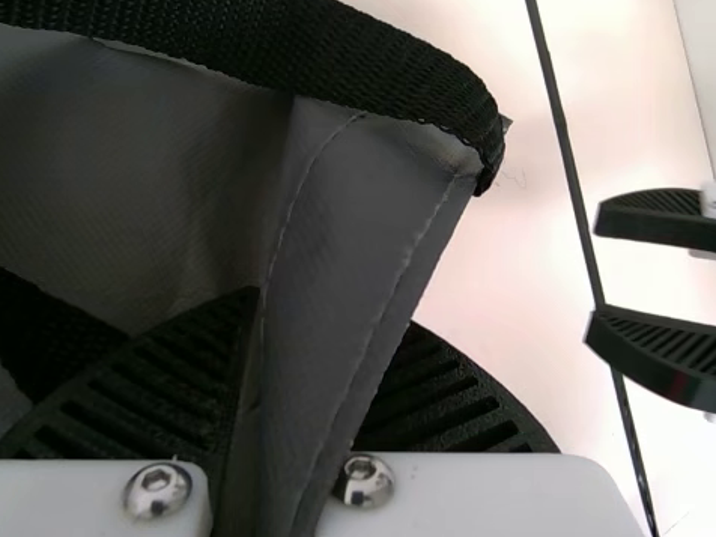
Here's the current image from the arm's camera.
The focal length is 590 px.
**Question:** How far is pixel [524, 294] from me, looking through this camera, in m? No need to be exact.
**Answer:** 0.51 metres

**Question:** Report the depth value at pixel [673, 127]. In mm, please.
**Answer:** 699 millimetres

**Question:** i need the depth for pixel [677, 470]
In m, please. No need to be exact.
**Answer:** 0.61 metres

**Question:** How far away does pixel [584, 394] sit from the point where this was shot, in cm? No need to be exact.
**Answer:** 54 centimetres

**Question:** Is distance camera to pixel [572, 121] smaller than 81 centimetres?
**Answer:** Yes

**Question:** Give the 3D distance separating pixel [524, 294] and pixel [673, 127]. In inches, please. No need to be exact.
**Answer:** 14 inches

